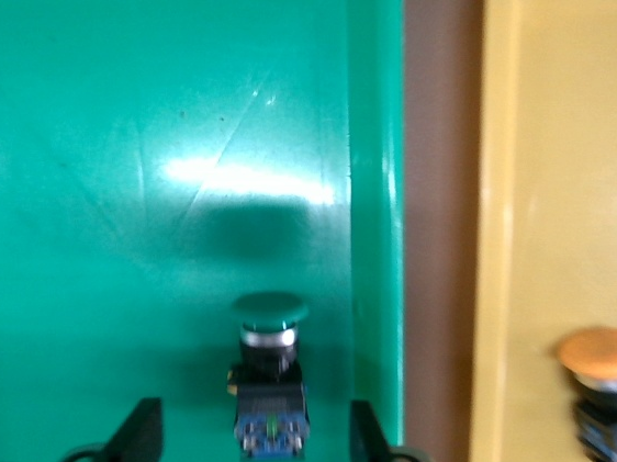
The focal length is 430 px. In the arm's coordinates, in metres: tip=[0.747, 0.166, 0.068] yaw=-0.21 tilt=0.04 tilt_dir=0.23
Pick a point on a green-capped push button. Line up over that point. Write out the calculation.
Green-capped push button: pixel (270, 312)
Where the gripper would land: (260, 381)
Error right in the image ~ 0.005 m
Error up in the image ~ 0.031 m
Image right, in the arm's axes = (cos(yaw), sin(yaw)) = (cos(-0.21), sin(-0.21)) = (0.978, -0.208)
Image up, in the arm's axes = (-sin(yaw), cos(yaw)) = (0.208, 0.978)
Move = error right * image right + error up * image up = 0.005 * (0.978, -0.208) + 0.031 * (0.208, 0.978) = (0.011, 0.029) m
Goal = tip + move = (0.747, 0.166) + (0.011, 0.029) = (0.758, 0.195) m
Length of the move = sqrt(0.011**2 + 0.029**2) = 0.031 m
Already lined up (within 0.02 m)? 0.031 >= 0.02, so no
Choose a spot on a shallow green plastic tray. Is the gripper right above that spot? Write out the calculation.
Shallow green plastic tray: pixel (148, 161)
Where the gripper would land: (260, 381)
Error right in the image ~ -0.055 m
Error up in the image ~ 0.107 m
Image right, in the arm's axes = (cos(yaw), sin(yaw)) = (cos(-0.21), sin(-0.21)) = (0.978, -0.208)
Image up, in the arm's axes = (-sin(yaw), cos(yaw)) = (0.208, 0.978)
Move = error right * image right + error up * image up = -0.055 * (0.978, -0.208) + 0.107 * (0.208, 0.978) = (-0.032, 0.116) m
Goal = tip + move = (0.747, 0.166) + (-0.032, 0.116) = (0.715, 0.282) m
Length of the move = sqrt((-0.032)**2 + 0.116**2) = 0.120 m
Lined up (within 0.02 m)? 0.120 >= 0.02, so no
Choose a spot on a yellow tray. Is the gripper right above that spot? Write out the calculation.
Yellow tray: pixel (559, 106)
Where the gripper would land: (260, 381)
Error right in the image ~ 0.154 m
Error up in the image ~ 0.134 m
Image right, in the arm's axes = (cos(yaw), sin(yaw)) = (cos(-0.21), sin(-0.21)) = (0.978, -0.208)
Image up, in the arm's axes = (-sin(yaw), cos(yaw)) = (0.208, 0.978)
Move = error right * image right + error up * image up = 0.154 * (0.978, -0.208) + 0.134 * (0.208, 0.978) = (0.178, 0.099) m
Goal = tip + move = (0.747, 0.166) + (0.178, 0.099) = (0.925, 0.265) m
Length of the move = sqrt(0.178**2 + 0.099**2) = 0.204 m
Lined up (within 0.02 m)? 0.204 >= 0.02, so no
